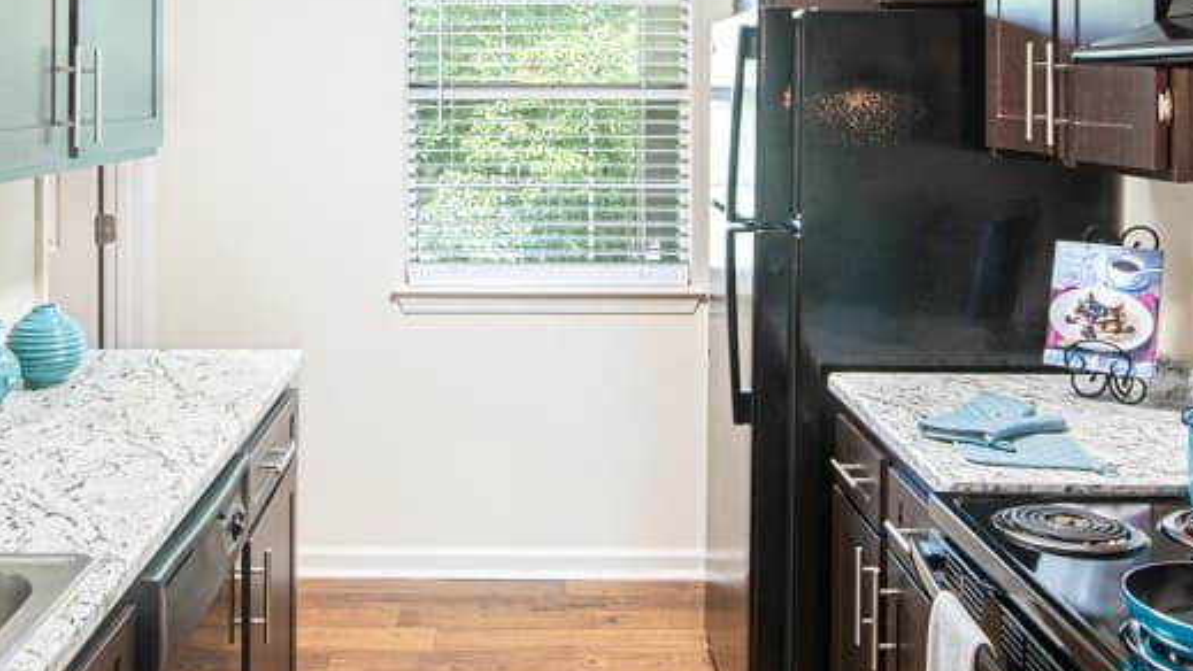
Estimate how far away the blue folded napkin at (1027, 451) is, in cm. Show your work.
Edge pixels: (960, 455), (1112, 465)
Physical span ≈ 25.9 cm
Span in the image = √((1112 - 960)² + (465 - 455)²) = 152 px
Focal length ≈ 1270 px
Distance = focal length · physical span / span in the image = 1270 · 25.9 / 152 = 216.4 cm
